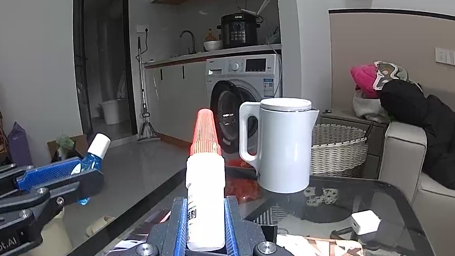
Q1. The location of the blue bottle seen at (95, 153): how do I move the white glue bottle seen at (205, 210) there, using the camera's left/right, up/down and forward/back? Round it.
A1. Left: 8 cm; up: 2 cm; forward: 6 cm.

Q2. width of the white glue bottle seen at (205, 210) less than 4 cm? (yes/no)
A2. Yes.

